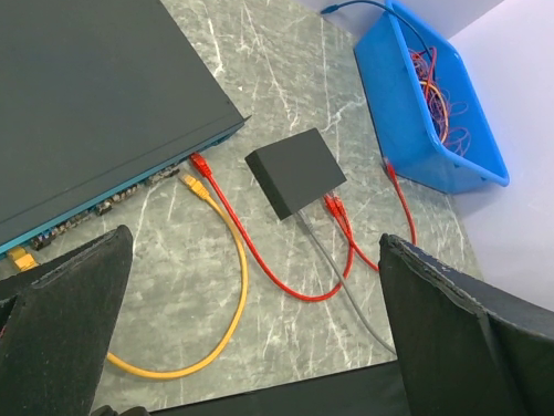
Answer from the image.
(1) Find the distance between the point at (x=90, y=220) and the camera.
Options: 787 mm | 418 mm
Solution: 418 mm
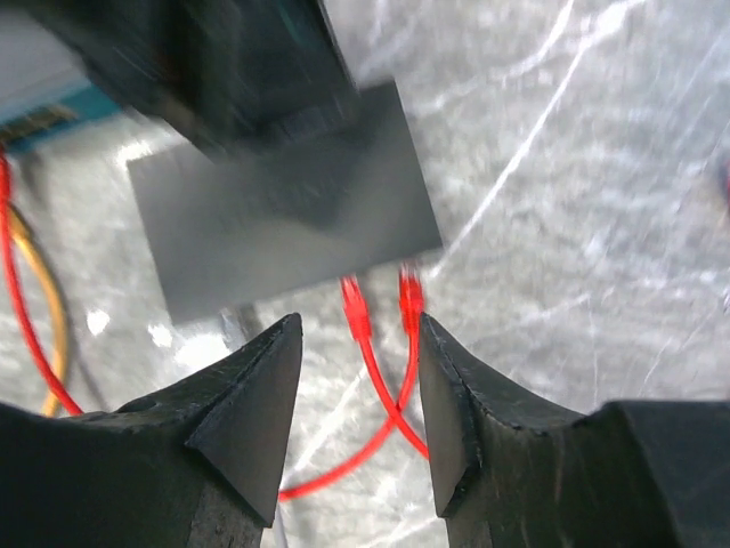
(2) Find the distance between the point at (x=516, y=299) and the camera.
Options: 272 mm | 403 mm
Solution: 272 mm
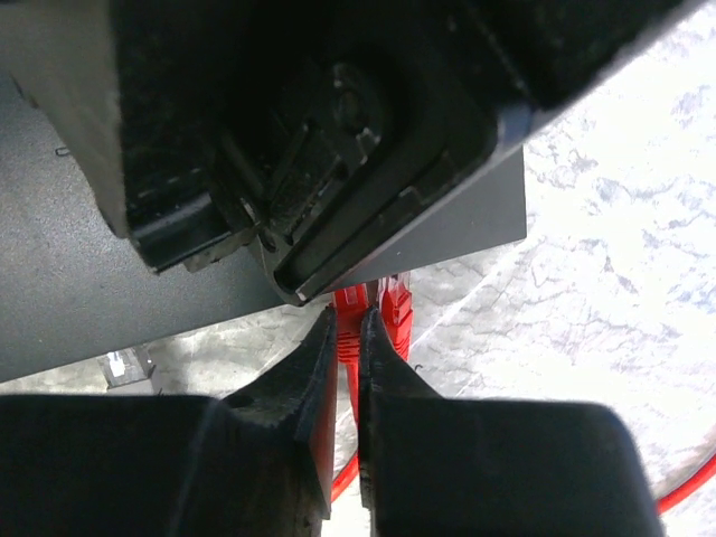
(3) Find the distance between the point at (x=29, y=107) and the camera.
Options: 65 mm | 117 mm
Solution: 117 mm
